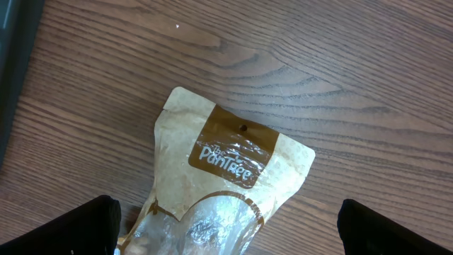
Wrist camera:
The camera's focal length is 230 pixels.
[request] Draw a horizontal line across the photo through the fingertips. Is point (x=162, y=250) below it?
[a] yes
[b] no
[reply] [a]
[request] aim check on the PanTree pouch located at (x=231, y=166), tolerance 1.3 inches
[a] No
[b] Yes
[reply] [a]
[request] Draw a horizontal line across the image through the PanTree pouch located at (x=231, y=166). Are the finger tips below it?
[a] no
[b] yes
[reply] [b]
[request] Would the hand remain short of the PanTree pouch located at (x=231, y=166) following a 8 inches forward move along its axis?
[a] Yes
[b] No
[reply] [b]
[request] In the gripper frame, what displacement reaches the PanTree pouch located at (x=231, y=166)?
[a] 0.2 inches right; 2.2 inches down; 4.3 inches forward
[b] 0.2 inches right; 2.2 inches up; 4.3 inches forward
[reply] [a]
